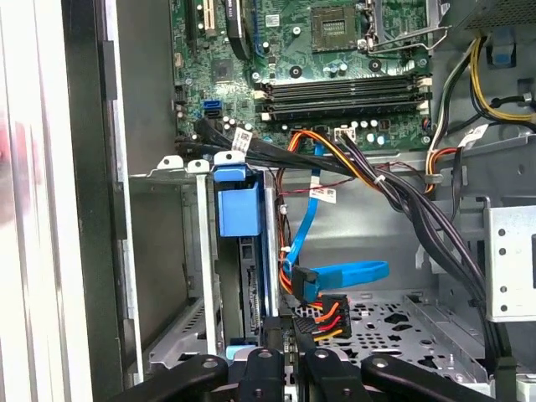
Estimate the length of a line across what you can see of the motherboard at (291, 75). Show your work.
Actual span: about 24.2 cm
Opposite edges: (174, 75), (429, 75)
Apparent span = 429 - 174 = 255 px
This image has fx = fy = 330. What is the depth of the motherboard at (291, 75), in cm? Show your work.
Distance from the camera = focal length * actual span / apparent span = 330 * 24.2 / 255 = 31.3 cm
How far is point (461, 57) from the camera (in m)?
0.31
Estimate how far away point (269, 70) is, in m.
0.32
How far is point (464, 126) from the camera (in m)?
0.32
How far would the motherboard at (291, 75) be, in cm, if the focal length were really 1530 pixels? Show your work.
Distance from the camera = focal length * actual span / apparent span = 1530 * 24.2 / 255 = 145.2 cm
